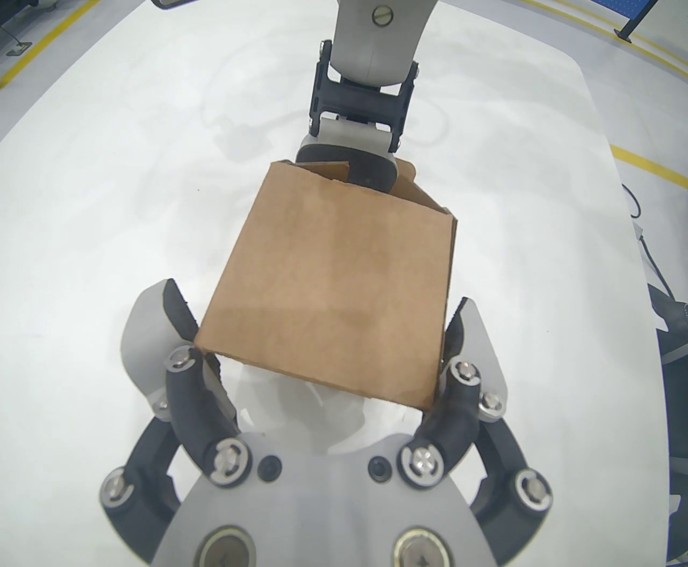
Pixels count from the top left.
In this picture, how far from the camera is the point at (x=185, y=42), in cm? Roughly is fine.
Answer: 25 centimetres
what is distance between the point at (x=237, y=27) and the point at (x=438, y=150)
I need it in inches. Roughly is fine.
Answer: 10 inches
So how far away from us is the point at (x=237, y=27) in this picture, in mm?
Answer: 267 millimetres
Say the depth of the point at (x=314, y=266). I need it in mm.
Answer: 94 millimetres
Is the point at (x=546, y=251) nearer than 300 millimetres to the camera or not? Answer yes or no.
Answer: yes
